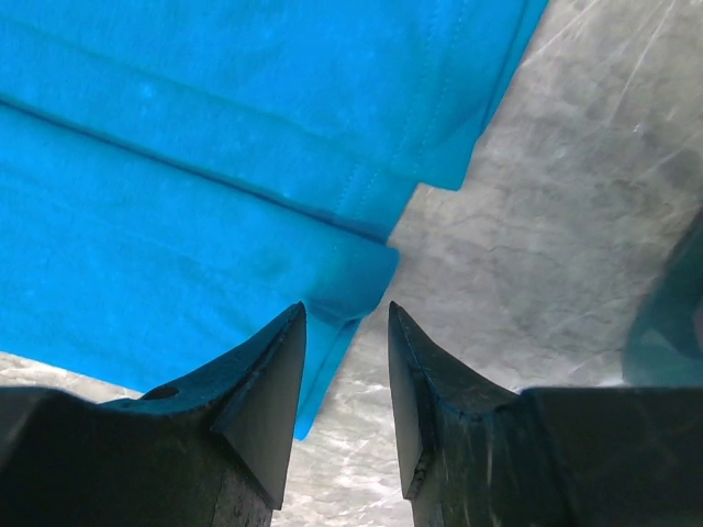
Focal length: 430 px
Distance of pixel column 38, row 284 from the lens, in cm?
Looks like 16.0 centimetres.
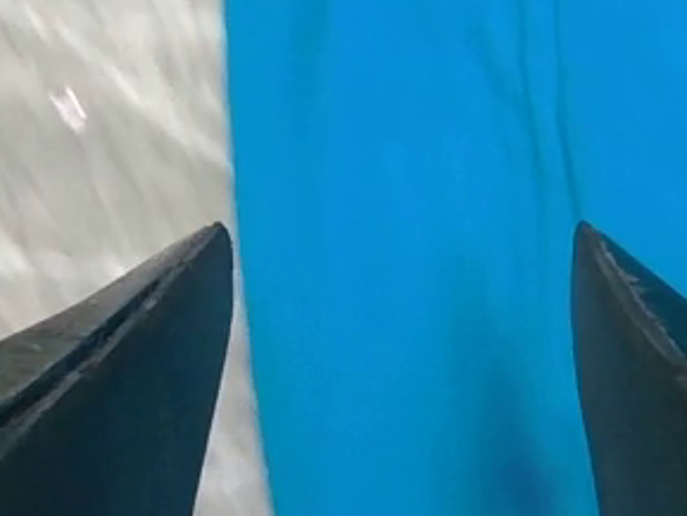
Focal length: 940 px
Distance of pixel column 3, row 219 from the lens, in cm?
Looks like 27.6 centimetres.
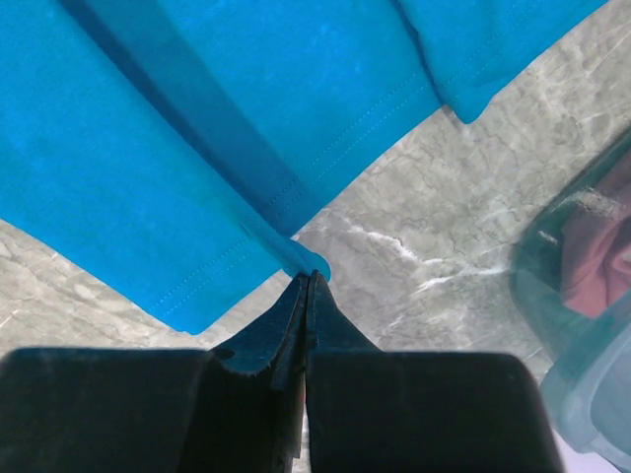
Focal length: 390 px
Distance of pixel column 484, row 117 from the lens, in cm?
Looks like 17.8 centimetres.
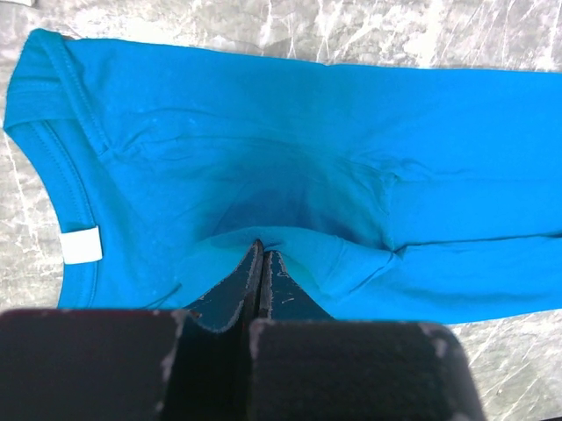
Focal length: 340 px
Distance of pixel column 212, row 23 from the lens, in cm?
Looks like 21.4 centimetres.
